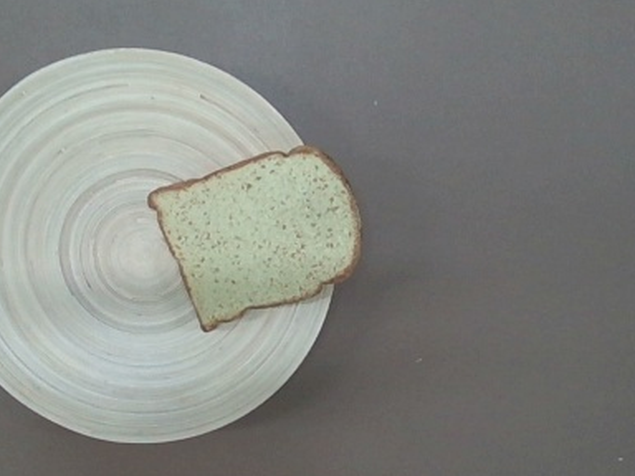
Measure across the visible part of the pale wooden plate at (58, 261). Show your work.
True span: about 30.2 cm
Edges: (85, 55), (171, 441)
Span in pixels = sqrt((171 - 85)^2 + (441 - 55)^2) = 395 px
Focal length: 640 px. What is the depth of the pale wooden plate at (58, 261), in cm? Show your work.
Distance from the camera = focal length * true span / span in pixels = 640 * 30.2 / 395 = 48.9 cm
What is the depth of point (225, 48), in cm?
48.1
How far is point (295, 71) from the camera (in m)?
0.485
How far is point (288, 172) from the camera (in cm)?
45.2
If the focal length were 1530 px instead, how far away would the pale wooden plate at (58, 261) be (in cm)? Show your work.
Distance from the camera = focal length * true span / span in pixels = 1530 * 30.2 / 395 = 117.0 cm
